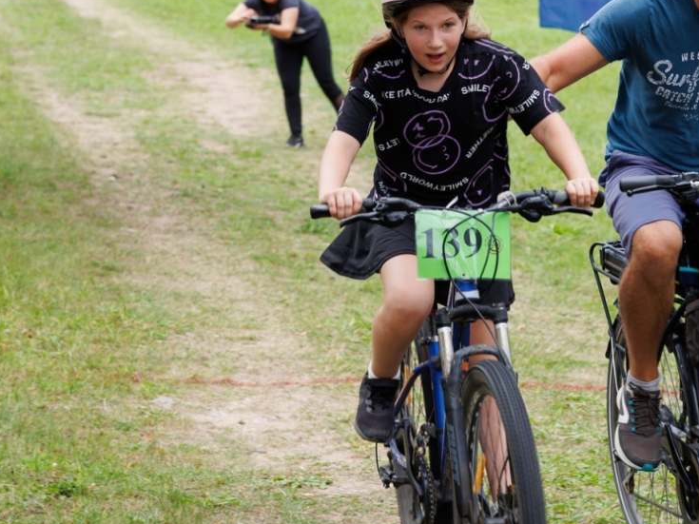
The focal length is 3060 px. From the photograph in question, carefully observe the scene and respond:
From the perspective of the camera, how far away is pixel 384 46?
31.4 feet

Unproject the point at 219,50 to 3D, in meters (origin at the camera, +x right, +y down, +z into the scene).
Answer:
(-1.90, -3.08, 44.74)

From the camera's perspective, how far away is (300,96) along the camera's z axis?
34113 millimetres

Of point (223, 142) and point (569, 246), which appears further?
point (223, 142)

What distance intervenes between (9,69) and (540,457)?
1101 inches

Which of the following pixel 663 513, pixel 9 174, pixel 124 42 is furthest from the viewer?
pixel 124 42

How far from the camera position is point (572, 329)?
17.8 m

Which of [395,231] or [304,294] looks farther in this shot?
[304,294]

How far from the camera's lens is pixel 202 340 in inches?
666

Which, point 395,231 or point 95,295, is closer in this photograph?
point 395,231

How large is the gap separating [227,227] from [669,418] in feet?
42.1

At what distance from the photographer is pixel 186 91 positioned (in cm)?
3748

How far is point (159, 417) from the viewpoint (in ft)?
46.3

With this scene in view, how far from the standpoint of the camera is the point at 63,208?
23.7 meters

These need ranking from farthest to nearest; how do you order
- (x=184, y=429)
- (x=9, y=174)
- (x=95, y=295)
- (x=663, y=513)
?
(x=9, y=174) → (x=95, y=295) → (x=184, y=429) → (x=663, y=513)

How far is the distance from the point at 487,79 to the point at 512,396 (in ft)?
5.03

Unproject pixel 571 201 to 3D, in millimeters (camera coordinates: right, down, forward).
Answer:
(647, -178, 8922)

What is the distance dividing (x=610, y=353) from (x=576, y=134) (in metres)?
20.7

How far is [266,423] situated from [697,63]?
4704 mm

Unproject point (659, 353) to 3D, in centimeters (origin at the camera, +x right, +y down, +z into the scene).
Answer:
(102, 30, 1006)

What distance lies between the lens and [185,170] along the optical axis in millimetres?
27556

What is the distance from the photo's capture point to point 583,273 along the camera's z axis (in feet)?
67.4

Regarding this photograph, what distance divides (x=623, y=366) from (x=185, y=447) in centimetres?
289
